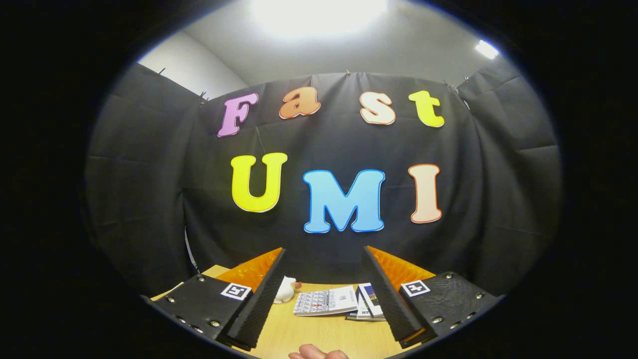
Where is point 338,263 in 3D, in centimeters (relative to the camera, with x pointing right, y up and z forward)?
(6.6, -41.0, 61.8)

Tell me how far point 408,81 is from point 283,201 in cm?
99.0

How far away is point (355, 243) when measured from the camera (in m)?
0.615

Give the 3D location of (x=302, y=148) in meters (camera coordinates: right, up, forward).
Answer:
(-0.091, 0.164, 0.667)

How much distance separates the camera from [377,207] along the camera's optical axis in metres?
0.611

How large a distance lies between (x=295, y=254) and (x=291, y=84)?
97.6 cm

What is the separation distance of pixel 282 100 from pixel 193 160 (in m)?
0.670

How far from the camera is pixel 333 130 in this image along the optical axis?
656mm

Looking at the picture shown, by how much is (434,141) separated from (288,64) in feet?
6.437

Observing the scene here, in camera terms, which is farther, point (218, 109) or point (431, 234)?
point (218, 109)

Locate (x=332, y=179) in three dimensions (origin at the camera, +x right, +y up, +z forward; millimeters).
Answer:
(36, 12, 640)

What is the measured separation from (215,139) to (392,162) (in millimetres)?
919

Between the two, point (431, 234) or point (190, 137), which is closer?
point (431, 234)

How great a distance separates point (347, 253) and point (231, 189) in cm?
63.6

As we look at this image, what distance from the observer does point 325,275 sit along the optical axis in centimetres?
62.2

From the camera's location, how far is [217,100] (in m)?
0.751

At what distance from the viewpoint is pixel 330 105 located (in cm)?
66.9

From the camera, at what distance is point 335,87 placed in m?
0.671

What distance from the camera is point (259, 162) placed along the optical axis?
688mm

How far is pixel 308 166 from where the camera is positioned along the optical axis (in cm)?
65.7
